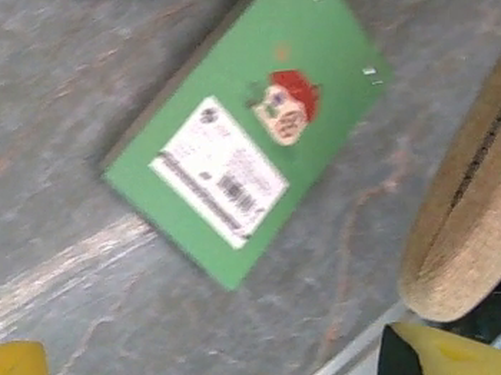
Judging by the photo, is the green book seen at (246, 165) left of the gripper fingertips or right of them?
right
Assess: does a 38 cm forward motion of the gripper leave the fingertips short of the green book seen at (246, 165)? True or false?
false
